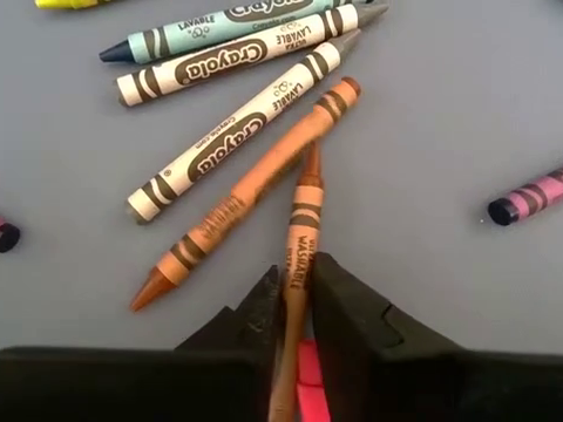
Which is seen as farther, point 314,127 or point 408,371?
point 314,127

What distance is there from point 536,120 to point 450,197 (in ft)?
0.127

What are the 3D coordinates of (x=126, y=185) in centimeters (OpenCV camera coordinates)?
(-4.6, -0.7, 10.9)

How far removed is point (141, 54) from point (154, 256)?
2.39 inches

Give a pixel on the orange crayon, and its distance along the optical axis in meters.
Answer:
(246, 192), 0.107 meters

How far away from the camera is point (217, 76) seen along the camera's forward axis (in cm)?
11.8

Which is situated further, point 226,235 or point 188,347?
point 226,235

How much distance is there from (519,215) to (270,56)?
0.086m

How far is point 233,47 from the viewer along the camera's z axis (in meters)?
0.113

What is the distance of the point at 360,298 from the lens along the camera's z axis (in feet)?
0.269

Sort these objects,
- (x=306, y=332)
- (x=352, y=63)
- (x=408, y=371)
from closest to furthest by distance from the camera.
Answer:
1. (x=408, y=371)
2. (x=306, y=332)
3. (x=352, y=63)

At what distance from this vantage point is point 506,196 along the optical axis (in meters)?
0.116

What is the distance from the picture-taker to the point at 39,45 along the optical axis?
0.374ft

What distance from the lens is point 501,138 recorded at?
0.404 ft

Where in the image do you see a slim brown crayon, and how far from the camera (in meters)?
(300, 235), 0.102 meters

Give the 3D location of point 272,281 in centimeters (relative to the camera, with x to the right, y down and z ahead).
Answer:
(-0.2, 1.7, 8.9)

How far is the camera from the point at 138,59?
11.2 centimetres

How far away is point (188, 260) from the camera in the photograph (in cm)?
10.2

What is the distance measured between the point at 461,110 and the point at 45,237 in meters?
0.132
